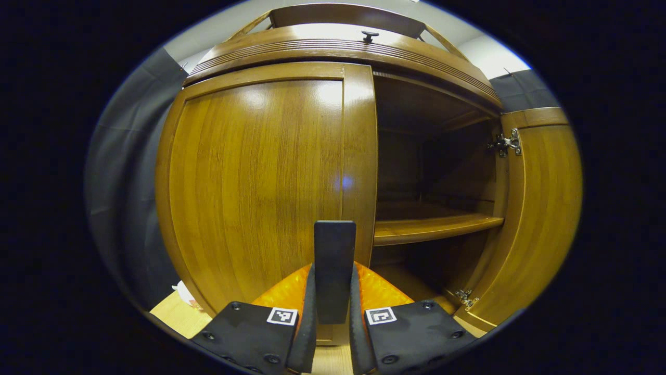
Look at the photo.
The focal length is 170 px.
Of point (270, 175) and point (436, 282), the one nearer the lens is point (270, 175).
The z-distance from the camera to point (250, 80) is 14.1 cm.
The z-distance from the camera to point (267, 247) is 16.2 cm.
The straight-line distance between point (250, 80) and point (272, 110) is 6.4 cm.
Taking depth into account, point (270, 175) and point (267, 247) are 8.8 cm apart.
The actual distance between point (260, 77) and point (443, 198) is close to 49.8 cm.
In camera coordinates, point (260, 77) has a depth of 14.2 cm.
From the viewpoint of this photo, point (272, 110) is 15.2 cm away.
